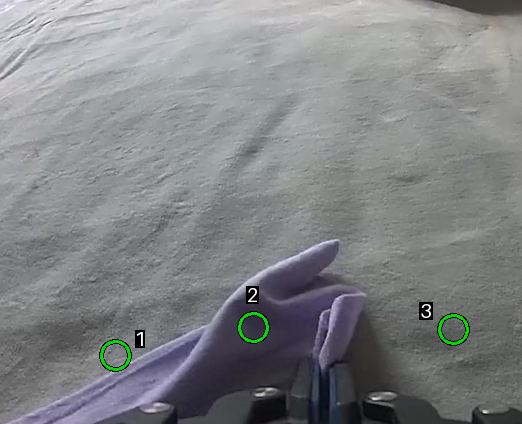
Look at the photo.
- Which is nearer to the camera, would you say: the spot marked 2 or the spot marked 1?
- The spot marked 2.
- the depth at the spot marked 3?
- 7.0 inches.
